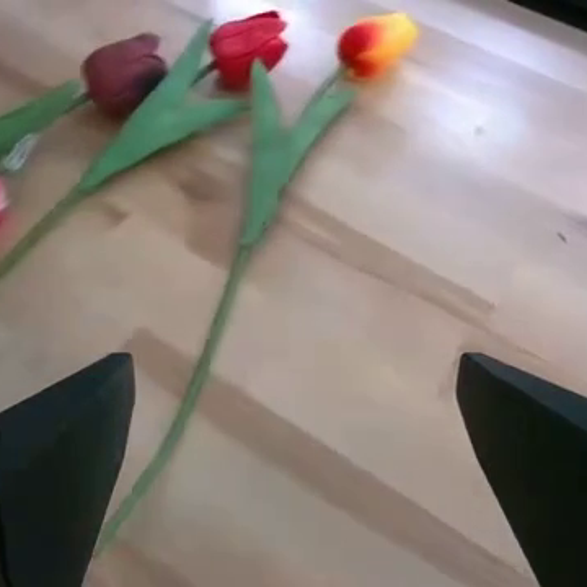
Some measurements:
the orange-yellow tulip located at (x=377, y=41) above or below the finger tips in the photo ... Above.
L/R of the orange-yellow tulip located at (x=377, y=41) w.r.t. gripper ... Right.
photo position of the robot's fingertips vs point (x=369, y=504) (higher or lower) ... Higher.
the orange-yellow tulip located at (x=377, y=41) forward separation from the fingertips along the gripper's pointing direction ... 234 millimetres.
